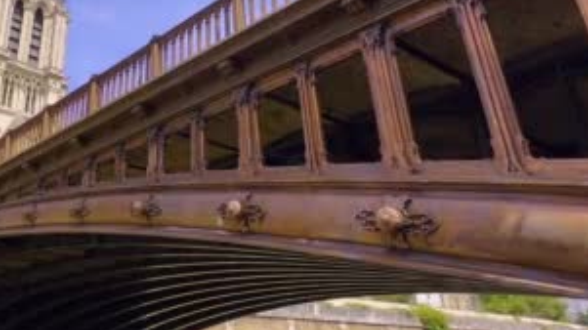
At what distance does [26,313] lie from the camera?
53.9 feet

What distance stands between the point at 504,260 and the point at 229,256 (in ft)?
20.5

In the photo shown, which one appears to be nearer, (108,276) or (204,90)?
(204,90)

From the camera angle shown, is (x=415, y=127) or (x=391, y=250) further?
(x=415, y=127)

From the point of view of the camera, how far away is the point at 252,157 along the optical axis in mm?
6036

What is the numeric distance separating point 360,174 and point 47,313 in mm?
15229

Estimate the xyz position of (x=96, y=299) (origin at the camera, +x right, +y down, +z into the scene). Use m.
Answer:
(-5.51, 3.77, 16.08)

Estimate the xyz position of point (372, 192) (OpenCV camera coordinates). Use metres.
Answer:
(0.59, 0.20, 4.97)

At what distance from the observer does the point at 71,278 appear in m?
13.4

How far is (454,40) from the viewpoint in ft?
19.4

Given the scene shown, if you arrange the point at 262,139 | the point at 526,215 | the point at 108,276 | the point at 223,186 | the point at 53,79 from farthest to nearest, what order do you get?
the point at 53,79, the point at 108,276, the point at 262,139, the point at 223,186, the point at 526,215

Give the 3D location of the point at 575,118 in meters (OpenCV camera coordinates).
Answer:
(2.77, -0.51, 6.58)

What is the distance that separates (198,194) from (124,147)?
215 cm

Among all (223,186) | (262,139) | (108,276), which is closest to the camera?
(223,186)

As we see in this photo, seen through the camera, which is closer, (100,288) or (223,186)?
(223,186)

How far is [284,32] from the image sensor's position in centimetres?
598

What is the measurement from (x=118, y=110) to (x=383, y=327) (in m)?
27.1

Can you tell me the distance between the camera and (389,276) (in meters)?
12.5

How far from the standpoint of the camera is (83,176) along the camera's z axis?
8.70 metres

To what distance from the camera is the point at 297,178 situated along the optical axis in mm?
5536

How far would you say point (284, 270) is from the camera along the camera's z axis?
38.0 feet

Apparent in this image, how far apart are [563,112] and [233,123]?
377cm

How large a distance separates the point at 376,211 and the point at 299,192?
0.92 meters
